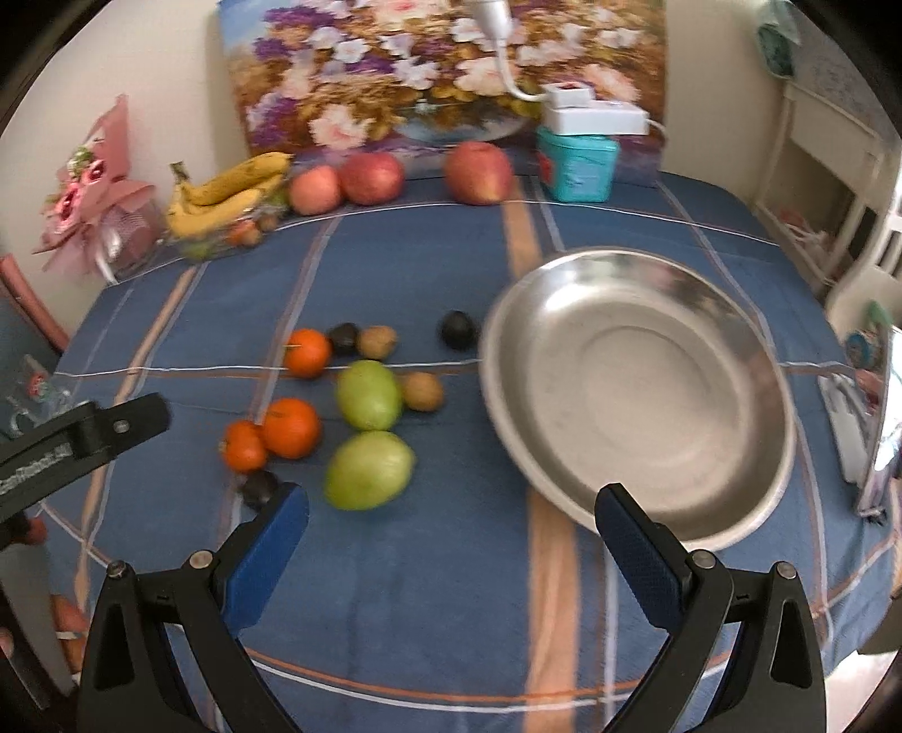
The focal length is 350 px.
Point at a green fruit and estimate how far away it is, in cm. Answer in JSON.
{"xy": [371, 469], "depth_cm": 17.3}
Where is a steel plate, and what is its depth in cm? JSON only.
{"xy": [618, 367], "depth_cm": 22.8}
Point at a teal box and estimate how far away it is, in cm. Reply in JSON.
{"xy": [578, 166], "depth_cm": 30.5}
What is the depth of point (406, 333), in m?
0.259
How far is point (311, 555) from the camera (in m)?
0.177
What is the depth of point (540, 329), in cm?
24.5
